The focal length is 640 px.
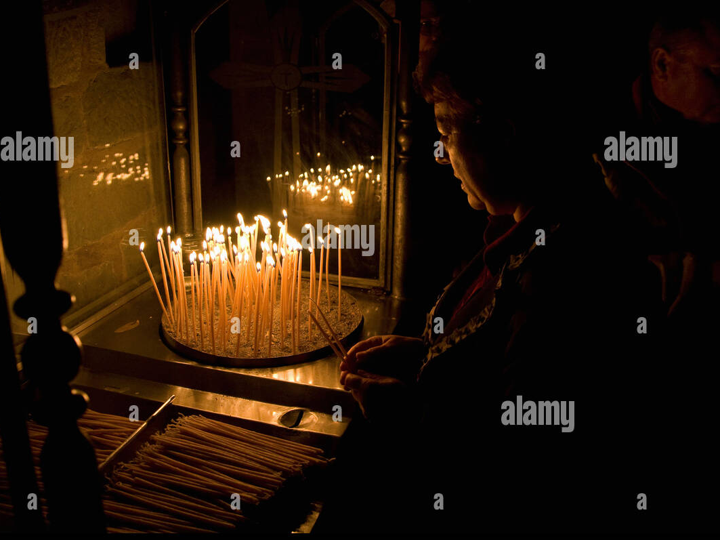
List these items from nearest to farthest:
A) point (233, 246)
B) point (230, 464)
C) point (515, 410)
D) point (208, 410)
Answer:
point (515, 410), point (230, 464), point (208, 410), point (233, 246)

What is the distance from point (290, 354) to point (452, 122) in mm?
983

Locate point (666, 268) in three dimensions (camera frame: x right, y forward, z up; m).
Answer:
(1.23, 2.61, 0.01)

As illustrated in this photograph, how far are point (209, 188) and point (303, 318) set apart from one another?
79 centimetres

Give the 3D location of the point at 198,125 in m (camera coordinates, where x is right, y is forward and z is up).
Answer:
(-0.67, 2.59, 0.60)

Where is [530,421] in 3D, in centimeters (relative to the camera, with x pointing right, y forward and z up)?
(33, 126, -30)

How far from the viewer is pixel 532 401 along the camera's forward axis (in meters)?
1.26

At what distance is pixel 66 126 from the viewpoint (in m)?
2.24

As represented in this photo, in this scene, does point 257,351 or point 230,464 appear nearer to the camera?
point 230,464

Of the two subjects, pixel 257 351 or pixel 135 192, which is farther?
pixel 135 192

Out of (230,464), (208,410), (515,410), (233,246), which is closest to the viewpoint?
(515,410)

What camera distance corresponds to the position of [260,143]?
2.64m

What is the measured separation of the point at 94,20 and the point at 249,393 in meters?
1.48

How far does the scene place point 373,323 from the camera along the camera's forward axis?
2.40 m

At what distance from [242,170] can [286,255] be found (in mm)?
668

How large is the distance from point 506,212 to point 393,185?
3.25 ft

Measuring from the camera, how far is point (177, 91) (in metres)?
2.51

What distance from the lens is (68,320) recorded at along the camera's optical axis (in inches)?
90.7

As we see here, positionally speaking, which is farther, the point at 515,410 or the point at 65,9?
the point at 65,9

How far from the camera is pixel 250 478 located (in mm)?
1547

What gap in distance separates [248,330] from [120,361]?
1.45 feet

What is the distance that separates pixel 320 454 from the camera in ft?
5.52

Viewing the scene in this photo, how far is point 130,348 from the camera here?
2154 millimetres
